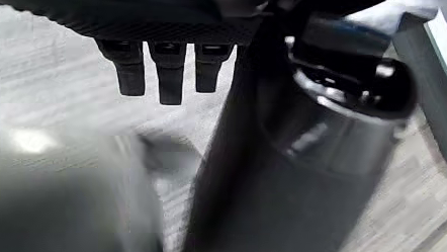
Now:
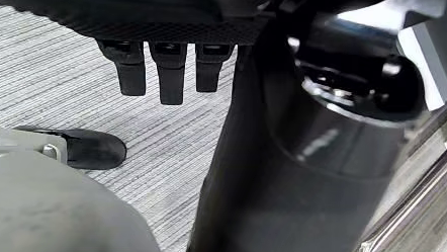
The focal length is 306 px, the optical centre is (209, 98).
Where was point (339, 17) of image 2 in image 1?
moved
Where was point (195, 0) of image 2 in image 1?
on the gripper
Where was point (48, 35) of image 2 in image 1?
hidden
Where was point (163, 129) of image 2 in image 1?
hidden
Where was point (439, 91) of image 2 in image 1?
out of view
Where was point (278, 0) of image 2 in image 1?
on the gripper
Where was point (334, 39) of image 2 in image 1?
on the gripper
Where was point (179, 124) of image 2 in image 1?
hidden
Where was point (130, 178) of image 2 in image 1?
hidden
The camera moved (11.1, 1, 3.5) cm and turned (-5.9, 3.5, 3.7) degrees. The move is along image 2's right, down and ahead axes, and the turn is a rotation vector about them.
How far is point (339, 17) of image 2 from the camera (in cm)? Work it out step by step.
In image 1: it moved, so can't triangulate
Estimated depth ≈ 6.7 cm
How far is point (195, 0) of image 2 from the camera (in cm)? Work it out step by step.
In image 1: it moves with the camera, so can't triangulate
Estimated depth ≈ 6.6 cm
